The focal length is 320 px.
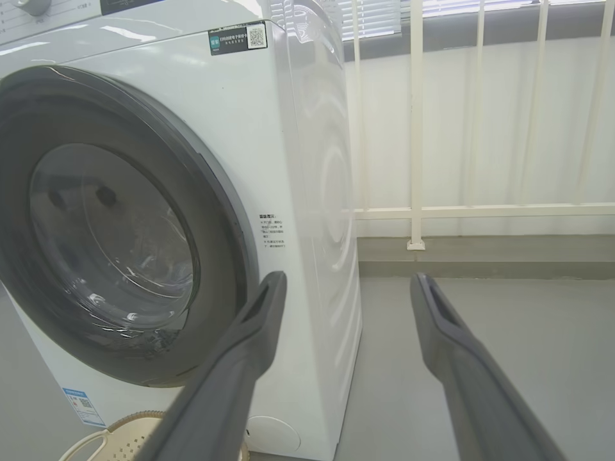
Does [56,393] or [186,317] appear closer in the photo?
[186,317]

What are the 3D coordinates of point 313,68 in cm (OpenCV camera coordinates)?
(0.9, -23.5, 47.7)

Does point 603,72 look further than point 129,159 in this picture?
Yes

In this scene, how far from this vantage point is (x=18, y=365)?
3.304 feet

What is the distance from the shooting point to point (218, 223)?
38.6 cm

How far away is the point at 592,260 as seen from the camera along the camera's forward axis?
1019mm

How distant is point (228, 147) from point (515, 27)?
1.241 meters

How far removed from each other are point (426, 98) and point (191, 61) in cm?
111.6

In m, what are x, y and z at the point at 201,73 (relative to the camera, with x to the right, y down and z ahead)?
(-0.116, -0.172, 0.370)

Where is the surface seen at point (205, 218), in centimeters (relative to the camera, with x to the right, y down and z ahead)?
(-12.3, -1.4, 39.5)

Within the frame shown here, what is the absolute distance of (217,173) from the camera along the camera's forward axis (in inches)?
15.26

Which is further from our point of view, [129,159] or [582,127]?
[582,127]

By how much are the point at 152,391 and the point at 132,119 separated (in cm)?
49.1

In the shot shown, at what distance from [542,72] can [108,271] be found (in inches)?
56.96

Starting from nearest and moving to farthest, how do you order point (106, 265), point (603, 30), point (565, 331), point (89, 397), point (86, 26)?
point (86, 26) < point (106, 265) < point (89, 397) < point (565, 331) < point (603, 30)

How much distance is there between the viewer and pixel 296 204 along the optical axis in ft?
1.309

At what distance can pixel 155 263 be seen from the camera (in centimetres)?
50.6

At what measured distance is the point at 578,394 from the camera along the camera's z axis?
23.69 inches

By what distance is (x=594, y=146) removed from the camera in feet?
3.588

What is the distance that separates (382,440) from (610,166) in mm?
1319

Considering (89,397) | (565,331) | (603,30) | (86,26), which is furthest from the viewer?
(603,30)

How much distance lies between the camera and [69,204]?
20.65 inches

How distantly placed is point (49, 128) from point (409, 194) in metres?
1.212
